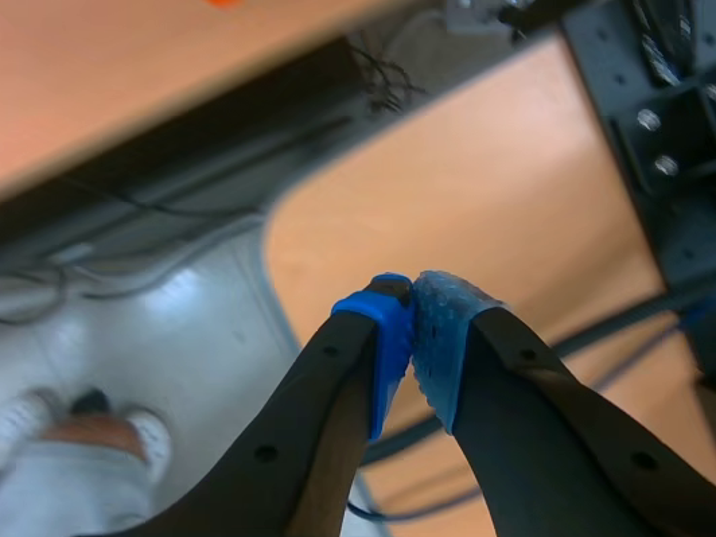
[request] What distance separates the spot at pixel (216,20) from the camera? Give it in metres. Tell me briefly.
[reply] Somewhere near 0.34 meters.
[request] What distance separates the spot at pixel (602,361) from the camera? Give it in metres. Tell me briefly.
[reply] Somewhere near 0.35 meters.
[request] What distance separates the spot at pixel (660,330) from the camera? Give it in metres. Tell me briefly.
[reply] Somewhere near 0.35 meters.
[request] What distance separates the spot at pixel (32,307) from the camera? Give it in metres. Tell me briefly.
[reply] Somewhere near 1.06 meters.
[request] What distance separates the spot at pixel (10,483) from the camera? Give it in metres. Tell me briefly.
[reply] Somewhere near 0.56 meters.
